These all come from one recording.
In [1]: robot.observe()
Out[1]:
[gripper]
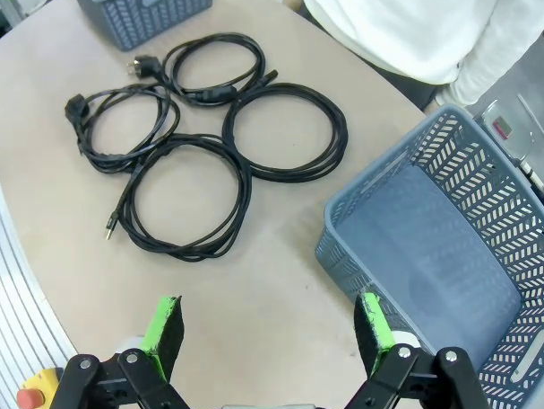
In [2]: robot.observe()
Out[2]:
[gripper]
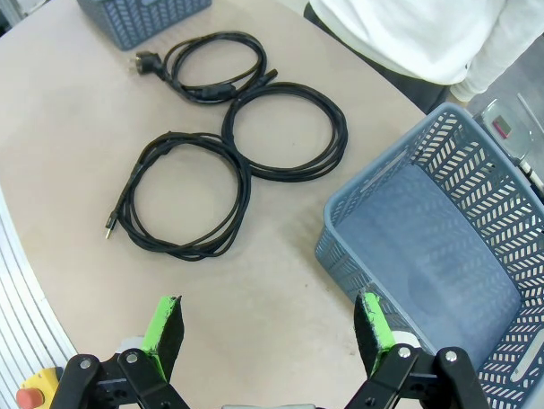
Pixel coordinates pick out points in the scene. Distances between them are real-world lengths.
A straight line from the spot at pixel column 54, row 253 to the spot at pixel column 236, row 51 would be 41.2 centimeters long.
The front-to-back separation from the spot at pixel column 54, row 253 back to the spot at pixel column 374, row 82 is 11.6 centimeters.
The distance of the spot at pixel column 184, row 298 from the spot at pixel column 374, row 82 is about 42.4 centimeters.
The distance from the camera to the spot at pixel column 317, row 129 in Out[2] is 44.3 centimeters.
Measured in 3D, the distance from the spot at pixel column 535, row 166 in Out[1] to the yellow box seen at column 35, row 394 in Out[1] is 231.9 centimeters.
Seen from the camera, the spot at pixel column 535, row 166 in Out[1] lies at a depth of 147.1 centimeters.
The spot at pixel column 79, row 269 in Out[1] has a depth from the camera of 36.1 centimeters.
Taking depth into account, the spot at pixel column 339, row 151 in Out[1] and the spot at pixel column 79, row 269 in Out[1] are 37.5 centimeters apart.
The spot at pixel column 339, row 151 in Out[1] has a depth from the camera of 42.0 centimeters.
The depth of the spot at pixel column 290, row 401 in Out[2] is 32.0 centimeters.
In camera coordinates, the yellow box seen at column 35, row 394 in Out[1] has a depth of 34.4 centimeters.
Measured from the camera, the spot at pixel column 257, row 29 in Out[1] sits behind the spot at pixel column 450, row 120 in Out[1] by 18.4 centimeters.
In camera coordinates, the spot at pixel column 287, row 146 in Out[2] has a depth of 43.0 centimeters.
